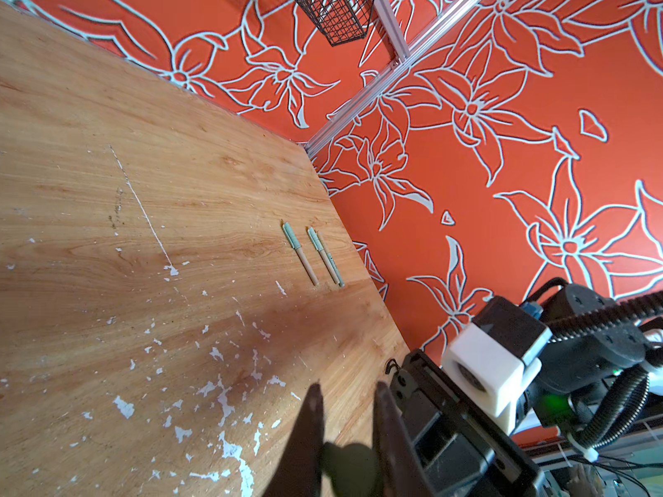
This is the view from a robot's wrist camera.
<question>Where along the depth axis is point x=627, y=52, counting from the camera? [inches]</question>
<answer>Point x=627, y=52 appears at a camera distance of 23 in.</answer>
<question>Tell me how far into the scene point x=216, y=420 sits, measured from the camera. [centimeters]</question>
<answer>Measured from the camera, point x=216, y=420 is 30 cm away.</answer>
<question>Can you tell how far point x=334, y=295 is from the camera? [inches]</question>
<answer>In camera coordinates, point x=334, y=295 has a depth of 24 in.</answer>
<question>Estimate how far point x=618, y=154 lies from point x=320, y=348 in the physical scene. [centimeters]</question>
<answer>Point x=320, y=348 and point x=618, y=154 are 76 cm apart.</answer>
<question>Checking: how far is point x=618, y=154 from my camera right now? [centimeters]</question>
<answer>Point x=618, y=154 lies at roughly 59 cm from the camera.</answer>
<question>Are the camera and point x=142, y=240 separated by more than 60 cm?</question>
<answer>no</answer>
